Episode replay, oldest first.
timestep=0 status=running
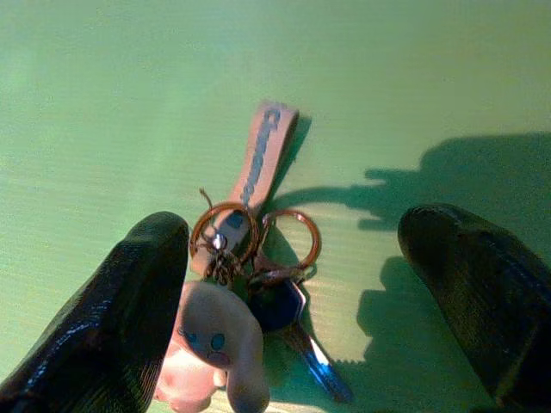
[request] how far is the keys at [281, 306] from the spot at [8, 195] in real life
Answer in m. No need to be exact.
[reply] 0.14
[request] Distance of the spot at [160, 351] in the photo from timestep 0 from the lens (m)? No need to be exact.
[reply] 0.08
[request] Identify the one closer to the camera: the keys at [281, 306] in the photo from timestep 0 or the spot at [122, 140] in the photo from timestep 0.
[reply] keys at [281, 306] in the photo from timestep 0
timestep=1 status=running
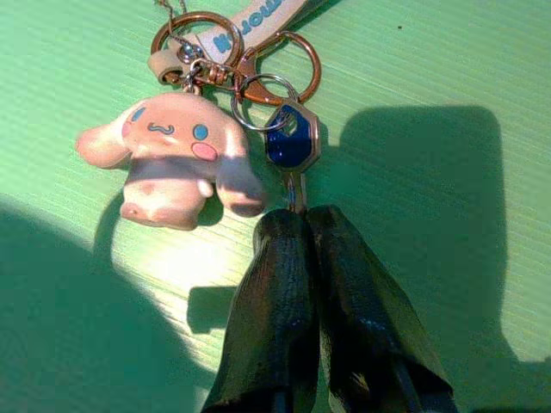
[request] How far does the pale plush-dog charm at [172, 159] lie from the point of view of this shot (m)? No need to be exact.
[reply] 0.10
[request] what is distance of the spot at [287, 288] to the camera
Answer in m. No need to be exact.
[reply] 0.06
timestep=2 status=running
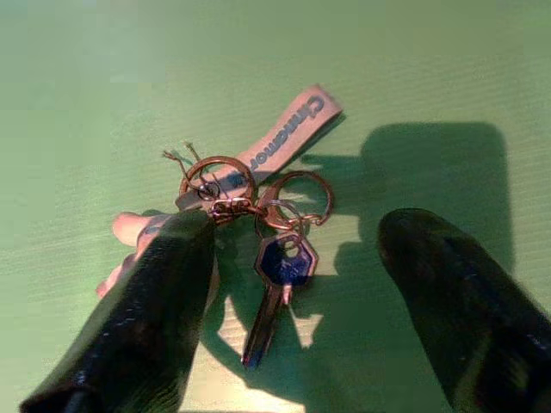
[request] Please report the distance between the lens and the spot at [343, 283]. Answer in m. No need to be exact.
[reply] 0.11
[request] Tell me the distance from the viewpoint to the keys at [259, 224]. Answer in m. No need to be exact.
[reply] 0.12
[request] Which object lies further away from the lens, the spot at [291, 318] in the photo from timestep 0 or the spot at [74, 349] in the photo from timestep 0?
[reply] spot at [291, 318] in the photo from timestep 0
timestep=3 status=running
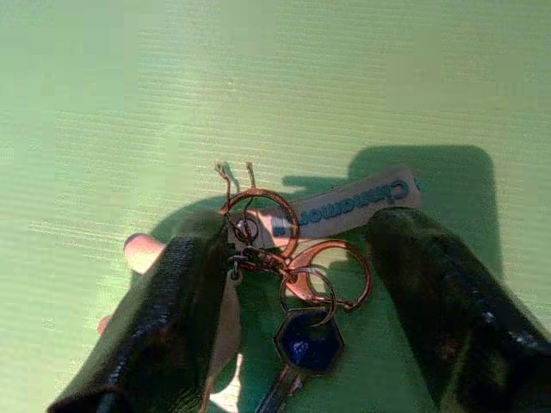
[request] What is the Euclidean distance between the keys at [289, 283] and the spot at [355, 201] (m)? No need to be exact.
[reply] 0.03
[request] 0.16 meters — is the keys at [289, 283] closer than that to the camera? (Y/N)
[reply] Y
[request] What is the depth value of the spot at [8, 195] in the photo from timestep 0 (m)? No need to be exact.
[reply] 0.16
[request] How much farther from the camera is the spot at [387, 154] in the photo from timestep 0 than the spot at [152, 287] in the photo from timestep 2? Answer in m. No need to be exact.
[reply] 0.05
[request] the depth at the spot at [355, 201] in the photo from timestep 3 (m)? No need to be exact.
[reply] 0.11
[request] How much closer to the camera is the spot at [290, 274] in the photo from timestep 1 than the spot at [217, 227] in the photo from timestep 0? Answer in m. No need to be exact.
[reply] 0.05
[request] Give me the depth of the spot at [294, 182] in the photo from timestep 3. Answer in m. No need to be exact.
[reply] 0.12
